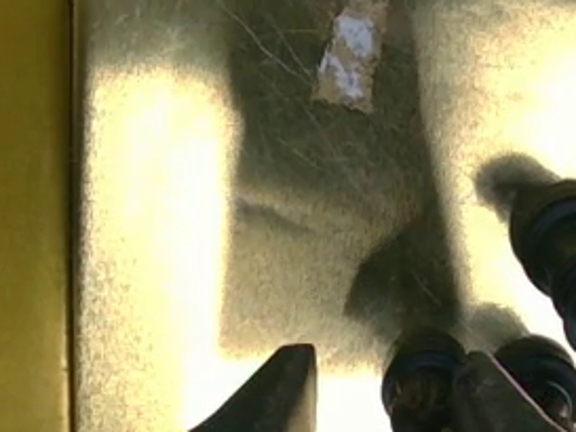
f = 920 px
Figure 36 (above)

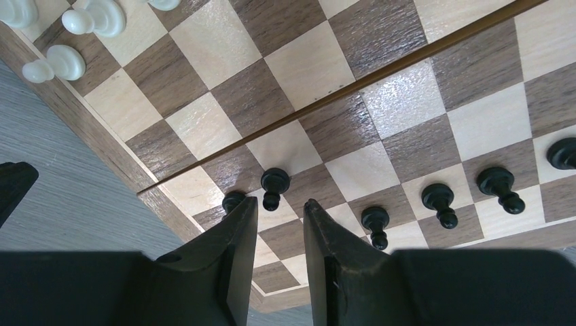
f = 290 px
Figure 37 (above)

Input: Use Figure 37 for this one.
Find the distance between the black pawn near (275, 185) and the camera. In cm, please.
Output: 15.5 cm
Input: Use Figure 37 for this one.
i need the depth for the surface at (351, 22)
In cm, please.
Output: 11.5 cm
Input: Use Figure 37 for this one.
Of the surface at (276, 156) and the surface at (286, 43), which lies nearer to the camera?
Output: the surface at (286, 43)
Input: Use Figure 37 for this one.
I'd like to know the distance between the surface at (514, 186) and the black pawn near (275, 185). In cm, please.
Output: 12.3 cm
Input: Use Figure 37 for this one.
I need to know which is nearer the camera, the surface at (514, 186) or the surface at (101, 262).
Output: the surface at (101, 262)
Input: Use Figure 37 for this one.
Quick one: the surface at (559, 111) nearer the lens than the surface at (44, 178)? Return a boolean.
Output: true
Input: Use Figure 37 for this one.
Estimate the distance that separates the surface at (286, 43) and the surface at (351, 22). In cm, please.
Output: 2.7 cm
